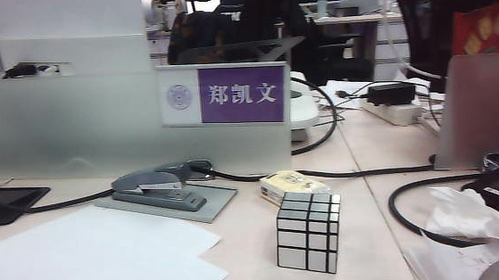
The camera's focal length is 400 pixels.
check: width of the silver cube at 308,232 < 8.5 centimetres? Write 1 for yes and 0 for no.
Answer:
1
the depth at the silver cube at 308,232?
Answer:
384 millimetres
